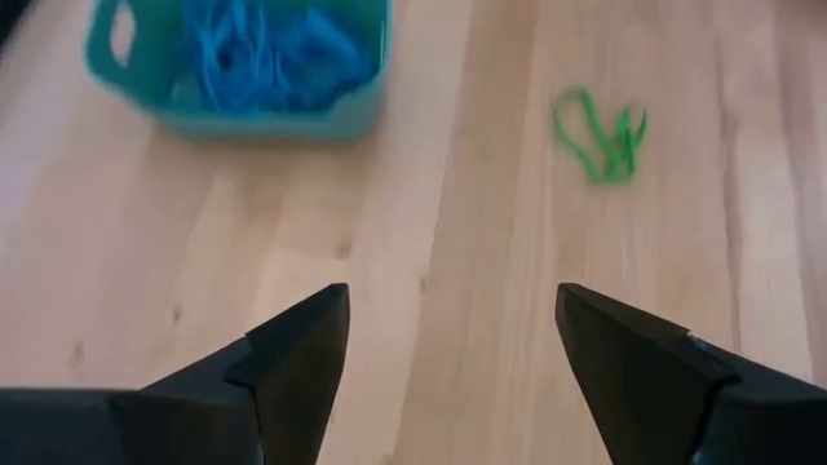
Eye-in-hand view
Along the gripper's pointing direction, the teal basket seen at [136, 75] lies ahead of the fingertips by 15.7 cm.
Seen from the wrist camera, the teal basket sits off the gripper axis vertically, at 6.1 cm up.
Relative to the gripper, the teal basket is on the left.
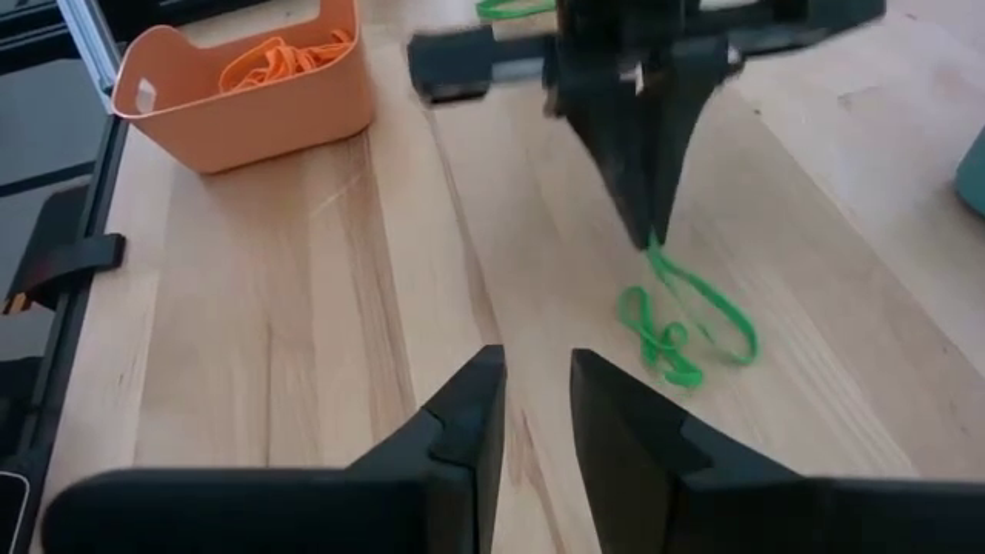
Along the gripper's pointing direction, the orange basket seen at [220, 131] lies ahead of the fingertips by 22.1 cm.
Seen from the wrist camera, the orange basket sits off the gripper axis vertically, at 3.4 cm up.
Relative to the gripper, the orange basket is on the left.
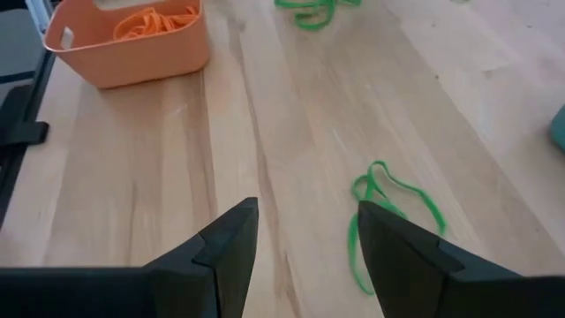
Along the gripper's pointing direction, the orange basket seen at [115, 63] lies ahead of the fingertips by 20.2 cm.
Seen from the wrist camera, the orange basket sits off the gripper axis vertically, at 4.7 cm up.
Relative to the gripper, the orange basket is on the left.
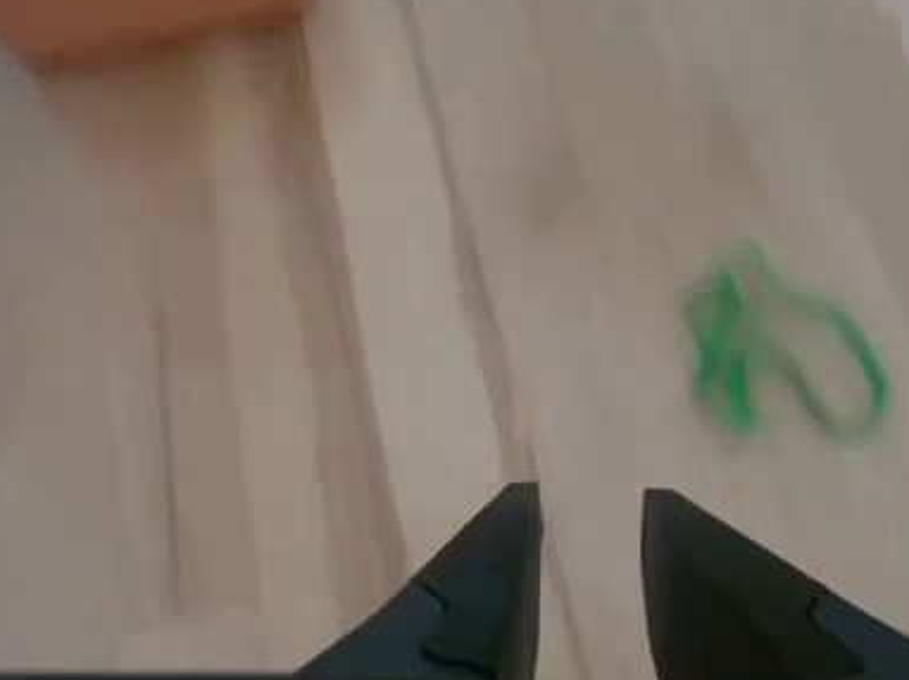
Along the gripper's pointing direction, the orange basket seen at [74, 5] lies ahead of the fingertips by 23.1 cm.
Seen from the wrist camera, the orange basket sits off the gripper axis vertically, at 8.9 cm up.
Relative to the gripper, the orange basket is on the left.
